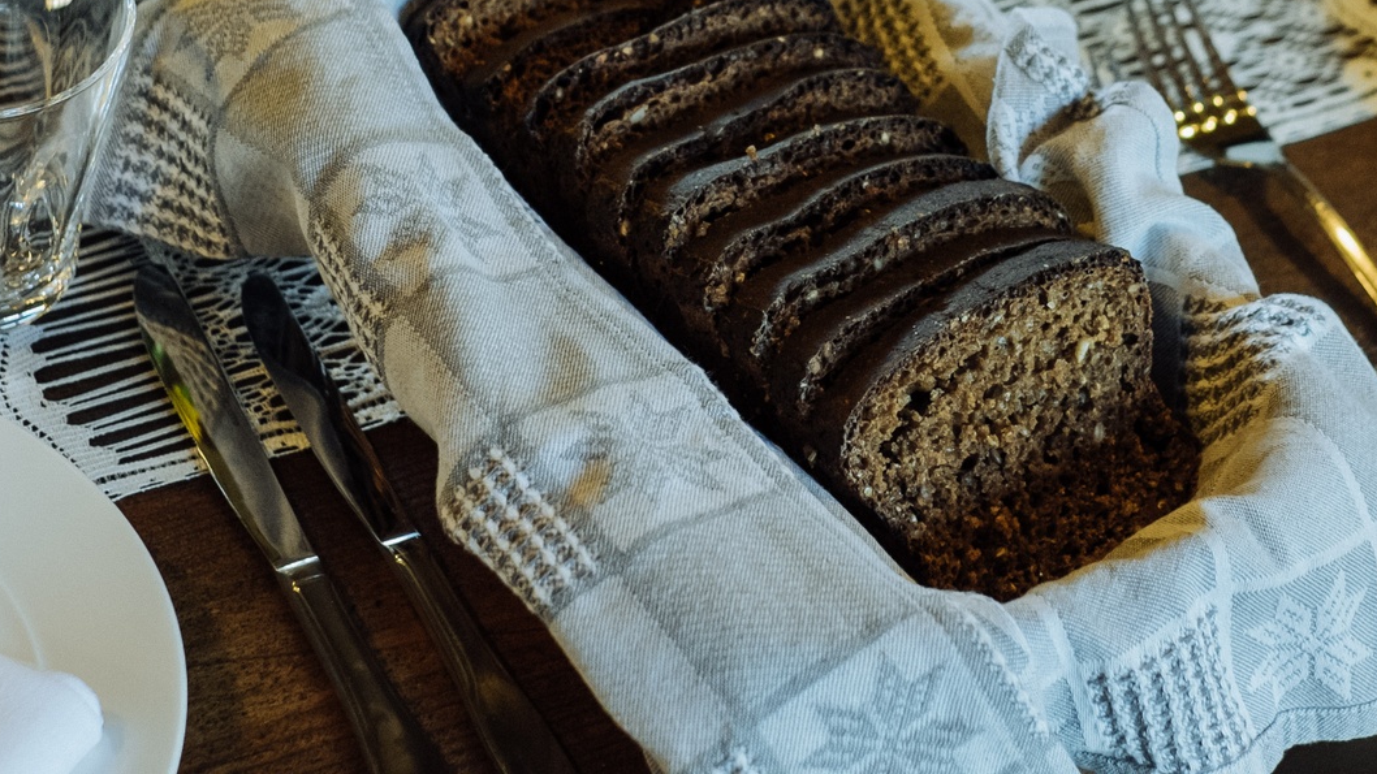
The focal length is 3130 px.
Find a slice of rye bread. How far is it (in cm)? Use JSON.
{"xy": [1010, 423], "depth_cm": 75.4}
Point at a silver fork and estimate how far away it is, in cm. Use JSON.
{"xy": [1252, 146], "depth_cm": 89.9}
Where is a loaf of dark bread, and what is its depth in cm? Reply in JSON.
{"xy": [823, 241], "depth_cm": 76.7}
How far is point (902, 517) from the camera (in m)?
0.734
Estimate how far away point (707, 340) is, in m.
0.754
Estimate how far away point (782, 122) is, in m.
0.799
